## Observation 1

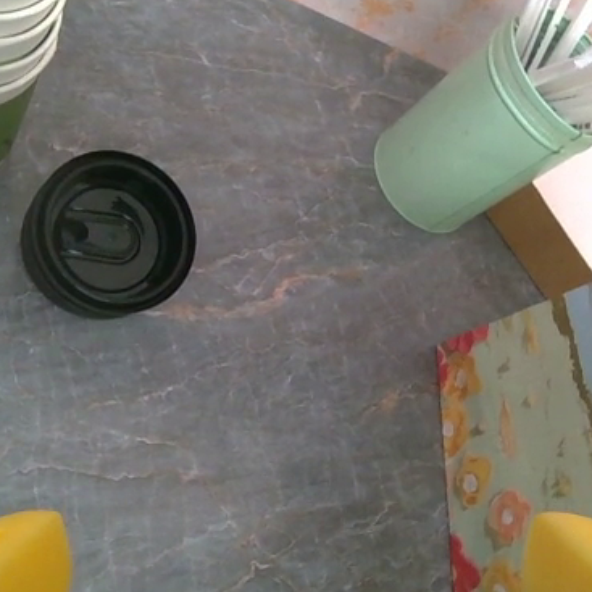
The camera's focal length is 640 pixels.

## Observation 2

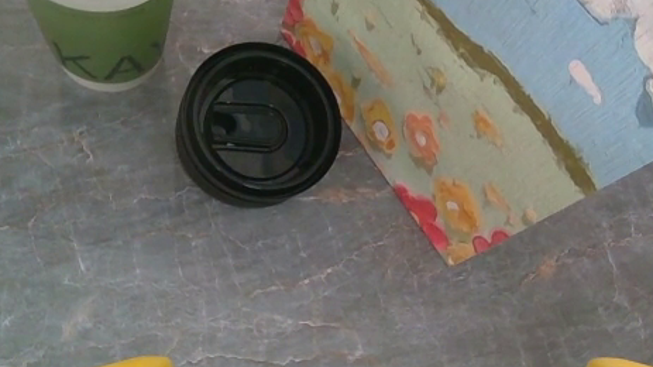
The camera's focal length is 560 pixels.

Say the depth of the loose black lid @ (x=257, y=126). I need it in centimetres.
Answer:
Depth: 32.1 cm.
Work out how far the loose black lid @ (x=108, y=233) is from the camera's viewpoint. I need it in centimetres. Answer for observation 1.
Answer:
It's about 35.6 cm away.
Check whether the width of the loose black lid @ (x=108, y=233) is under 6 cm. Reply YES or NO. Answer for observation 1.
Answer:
NO
